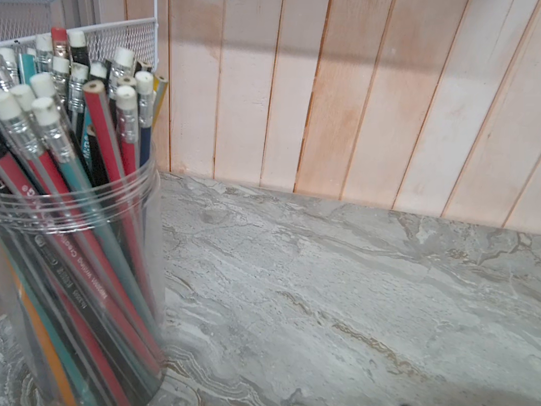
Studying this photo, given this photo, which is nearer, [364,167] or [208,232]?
[208,232]

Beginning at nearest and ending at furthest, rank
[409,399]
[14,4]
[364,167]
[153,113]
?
[153,113] < [409,399] < [14,4] < [364,167]

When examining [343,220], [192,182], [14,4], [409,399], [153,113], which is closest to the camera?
[153,113]

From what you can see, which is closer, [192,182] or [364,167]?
[192,182]

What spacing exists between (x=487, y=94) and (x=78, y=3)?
0.479m

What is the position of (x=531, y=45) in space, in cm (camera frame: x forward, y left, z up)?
(42.3, -27.2, 15.4)

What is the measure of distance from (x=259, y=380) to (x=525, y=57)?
42.9 centimetres

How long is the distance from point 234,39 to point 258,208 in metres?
0.196

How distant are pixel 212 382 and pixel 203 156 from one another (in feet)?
1.082

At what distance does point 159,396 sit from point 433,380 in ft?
0.639

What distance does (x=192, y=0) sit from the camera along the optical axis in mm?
418

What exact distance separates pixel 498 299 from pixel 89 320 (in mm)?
355

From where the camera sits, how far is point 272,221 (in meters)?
0.401

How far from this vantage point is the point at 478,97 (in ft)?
1.467

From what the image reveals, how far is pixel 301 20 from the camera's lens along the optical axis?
422mm

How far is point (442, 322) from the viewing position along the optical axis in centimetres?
30.9

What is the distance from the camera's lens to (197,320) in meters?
0.266

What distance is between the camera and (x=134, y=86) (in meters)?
0.125

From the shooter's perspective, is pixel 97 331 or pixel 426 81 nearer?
pixel 97 331

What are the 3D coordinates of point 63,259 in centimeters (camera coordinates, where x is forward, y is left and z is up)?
(13.3, 8.8, -2.2)

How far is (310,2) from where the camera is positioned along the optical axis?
415 mm

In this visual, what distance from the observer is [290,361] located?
250 millimetres

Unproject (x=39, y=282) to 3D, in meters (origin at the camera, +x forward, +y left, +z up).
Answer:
(0.136, 0.102, -0.032)
